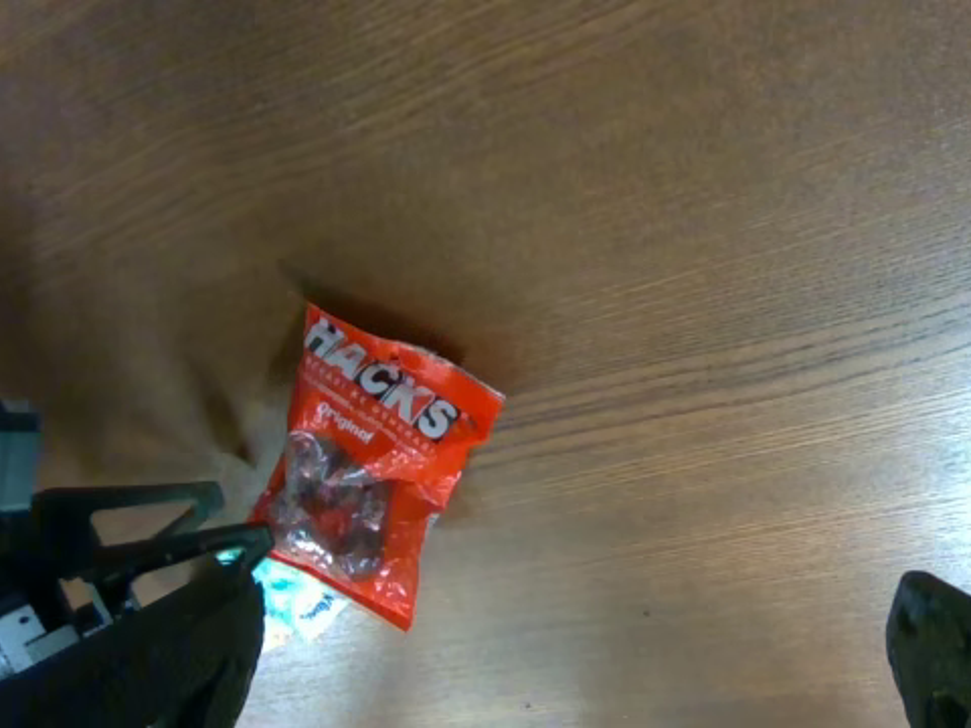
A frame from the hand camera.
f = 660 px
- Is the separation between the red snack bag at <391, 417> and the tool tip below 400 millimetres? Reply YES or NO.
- YES
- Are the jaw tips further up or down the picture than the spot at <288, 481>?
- down
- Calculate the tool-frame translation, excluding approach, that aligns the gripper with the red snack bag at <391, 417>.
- 90 millimetres left; 87 millimetres down
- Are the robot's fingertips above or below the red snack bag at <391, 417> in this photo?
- below
